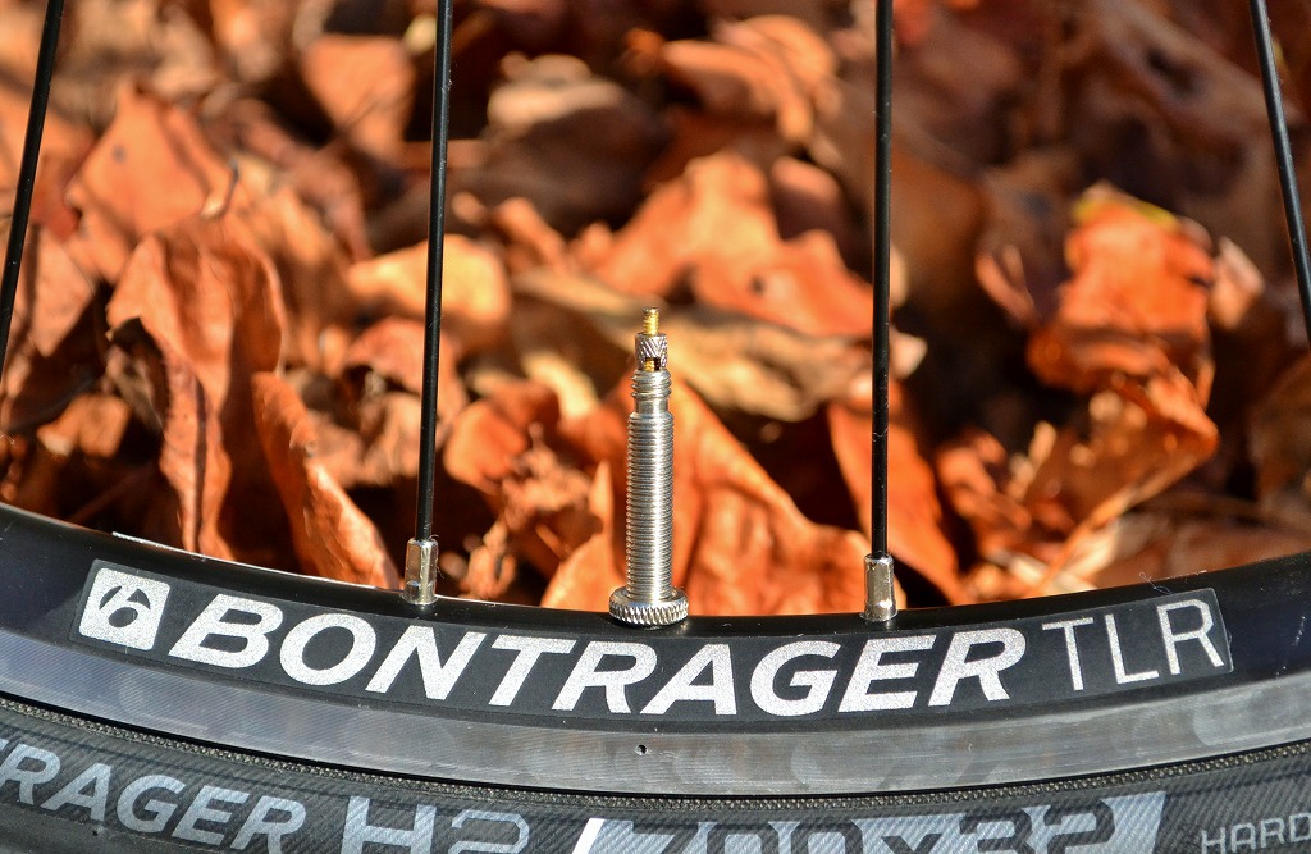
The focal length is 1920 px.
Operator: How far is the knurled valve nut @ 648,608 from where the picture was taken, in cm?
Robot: 26.4
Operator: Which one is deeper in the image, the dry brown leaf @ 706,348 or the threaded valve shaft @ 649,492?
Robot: dry brown leaf
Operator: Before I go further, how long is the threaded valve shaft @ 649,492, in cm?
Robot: 4.4
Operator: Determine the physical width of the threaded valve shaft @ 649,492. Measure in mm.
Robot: 6
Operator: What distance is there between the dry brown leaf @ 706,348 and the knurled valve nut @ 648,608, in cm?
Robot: 11.2
